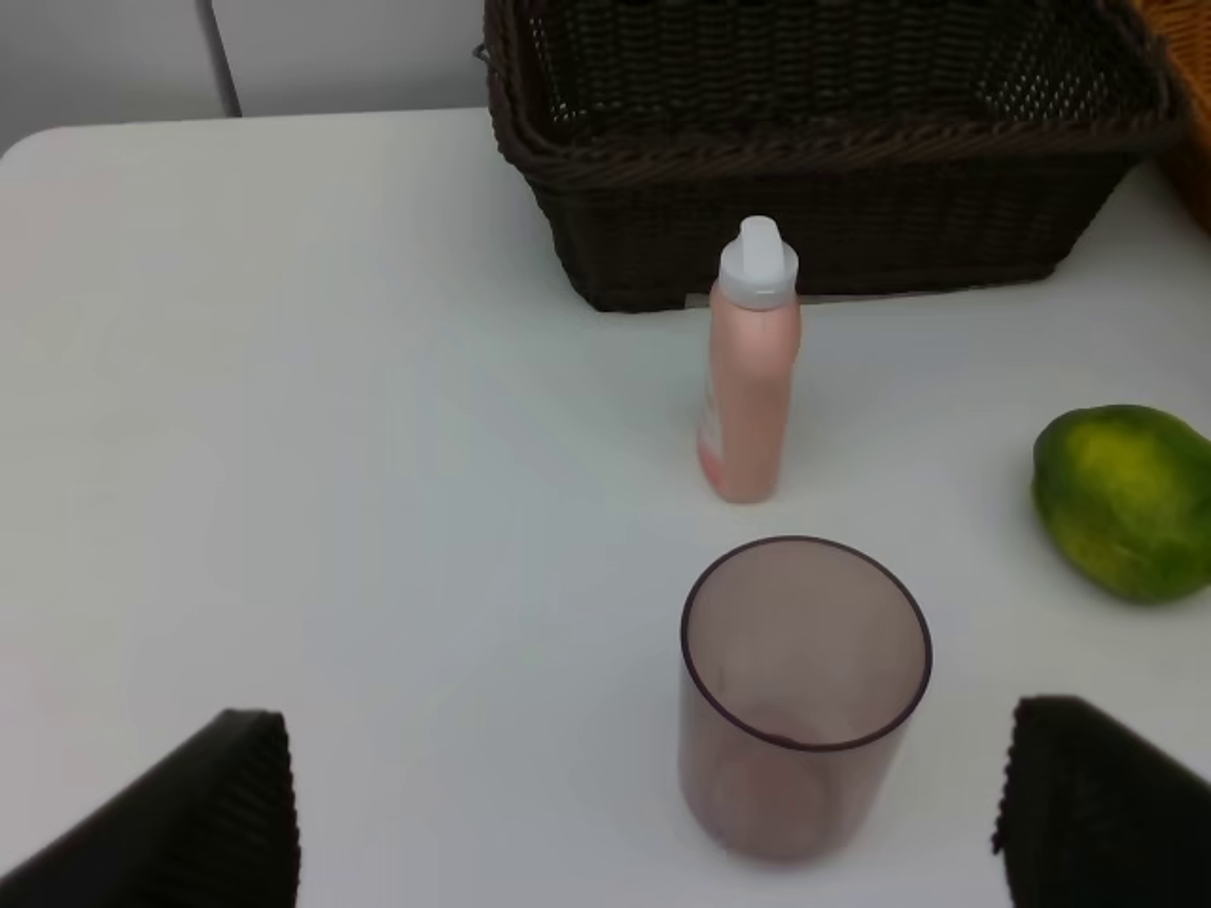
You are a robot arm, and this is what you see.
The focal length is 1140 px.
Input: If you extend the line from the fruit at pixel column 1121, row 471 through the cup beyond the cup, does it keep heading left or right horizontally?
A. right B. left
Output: B
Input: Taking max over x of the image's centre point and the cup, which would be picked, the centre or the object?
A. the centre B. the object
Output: B
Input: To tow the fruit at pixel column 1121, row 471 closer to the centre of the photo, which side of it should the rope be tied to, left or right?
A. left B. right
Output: A
